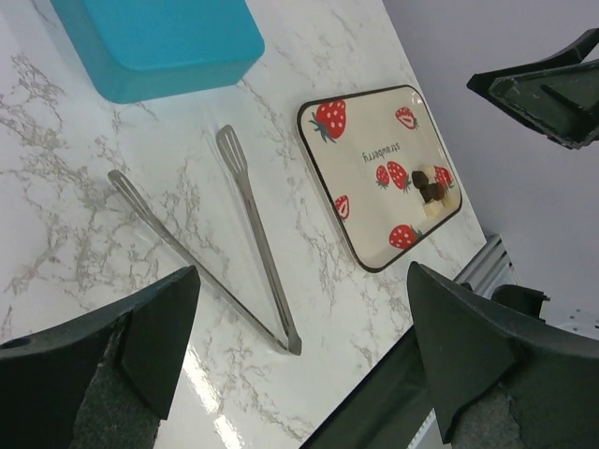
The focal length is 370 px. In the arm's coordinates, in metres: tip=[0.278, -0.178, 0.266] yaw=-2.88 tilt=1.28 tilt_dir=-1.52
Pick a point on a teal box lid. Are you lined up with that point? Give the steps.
Teal box lid: pixel (142, 49)
Where the gripper would land if lowered vertically: (148, 319)
Gap right in the picture: about -0.054 m
Gap up in the picture: about 0.234 m
Picture right, in the arm's axes = (cos(yaw), sin(yaw)) = (cos(-2.88), sin(-2.88)) = (-0.966, -0.259)
Picture up, in the arm's axes = (-sin(yaw), cos(yaw)) = (0.259, -0.966)
Move = gap right * picture right + gap up * picture up = -0.054 * (-0.966, -0.259) + 0.234 * (0.259, -0.966) = (0.113, -0.212) m
Goal = tip + move = (0.278, -0.178) + (0.113, -0.212) = (0.391, -0.390) m
Length of the move = sqrt(0.113^2 + (-0.212)^2) = 0.240 m
Lined up (within 0.02 m)? 0.240 >= 0.02, so no
